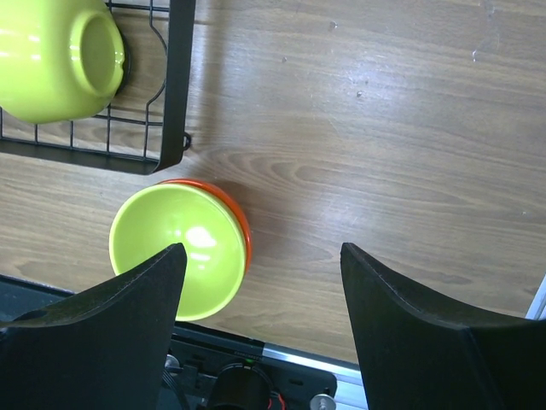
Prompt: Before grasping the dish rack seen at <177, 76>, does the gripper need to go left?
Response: Yes.

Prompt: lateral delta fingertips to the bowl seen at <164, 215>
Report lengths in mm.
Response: Looks like 89 mm left.

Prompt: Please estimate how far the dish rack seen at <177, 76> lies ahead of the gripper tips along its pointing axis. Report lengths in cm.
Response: Around 16.0 cm forward.

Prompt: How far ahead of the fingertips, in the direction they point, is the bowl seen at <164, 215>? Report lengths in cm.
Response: About 10.1 cm along the axis.

